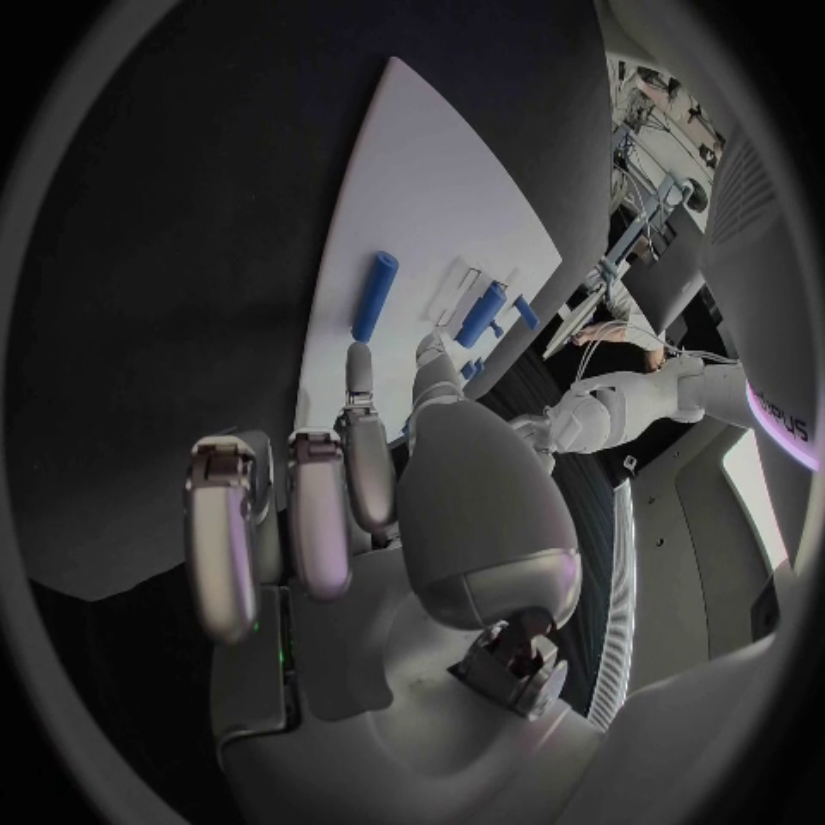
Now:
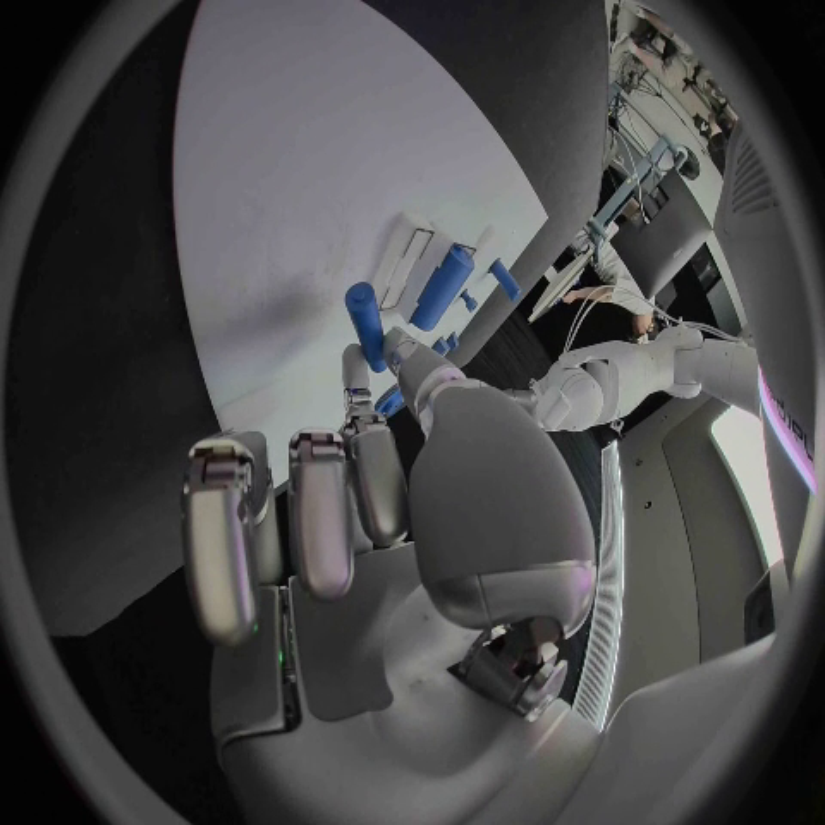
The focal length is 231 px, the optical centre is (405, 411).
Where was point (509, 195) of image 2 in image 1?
[531, 243]
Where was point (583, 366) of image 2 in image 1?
[593, 393]
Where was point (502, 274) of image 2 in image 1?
[524, 307]
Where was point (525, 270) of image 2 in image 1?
[542, 305]
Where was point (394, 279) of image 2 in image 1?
[449, 304]
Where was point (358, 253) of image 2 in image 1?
[428, 281]
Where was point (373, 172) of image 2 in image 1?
[448, 226]
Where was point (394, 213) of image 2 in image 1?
[455, 256]
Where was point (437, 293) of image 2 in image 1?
[477, 318]
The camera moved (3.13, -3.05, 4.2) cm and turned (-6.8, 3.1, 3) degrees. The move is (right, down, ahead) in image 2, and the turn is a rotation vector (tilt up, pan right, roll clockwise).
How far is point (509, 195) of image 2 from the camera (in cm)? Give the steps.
Same point in image 1: (531, 243)
Lens distortion: too large to triangulate
Depth ≈ 16.2 cm
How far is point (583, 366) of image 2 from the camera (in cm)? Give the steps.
Same point in image 1: (593, 393)
Lens distortion: too large to triangulate
Depth ≈ 31.9 cm
